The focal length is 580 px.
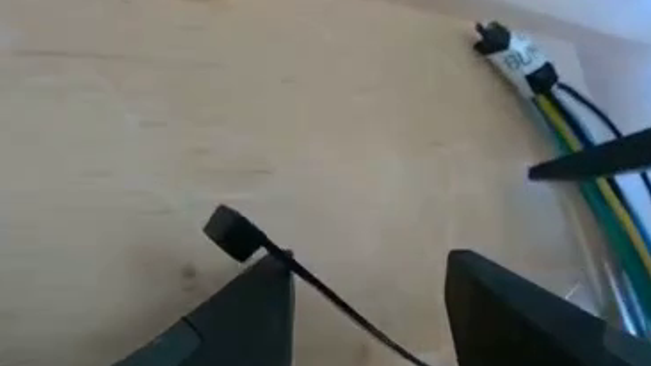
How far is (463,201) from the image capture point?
7.01 inches

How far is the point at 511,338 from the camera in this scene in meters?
0.08

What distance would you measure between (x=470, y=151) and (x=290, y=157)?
2.75 inches

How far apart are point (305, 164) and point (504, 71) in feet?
0.33

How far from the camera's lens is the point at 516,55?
206 millimetres

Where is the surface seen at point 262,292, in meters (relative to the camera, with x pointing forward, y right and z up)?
(0.089, -0.010, -0.017)

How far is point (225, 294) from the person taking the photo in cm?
8.4

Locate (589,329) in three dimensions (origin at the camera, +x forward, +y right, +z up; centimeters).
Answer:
(7.2, 3.2, -1.8)

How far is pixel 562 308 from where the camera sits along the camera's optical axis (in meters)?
0.08

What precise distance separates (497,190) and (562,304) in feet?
0.37

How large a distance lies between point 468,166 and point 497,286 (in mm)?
102

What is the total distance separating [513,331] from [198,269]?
0.217 ft

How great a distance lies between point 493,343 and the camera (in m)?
0.09

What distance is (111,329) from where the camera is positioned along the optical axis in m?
0.11

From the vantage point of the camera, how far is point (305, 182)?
14.4 cm

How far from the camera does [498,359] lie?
84 mm

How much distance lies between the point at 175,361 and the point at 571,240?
17.5 centimetres

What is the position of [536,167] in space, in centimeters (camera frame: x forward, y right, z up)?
(19.2, 6.9, 0.5)
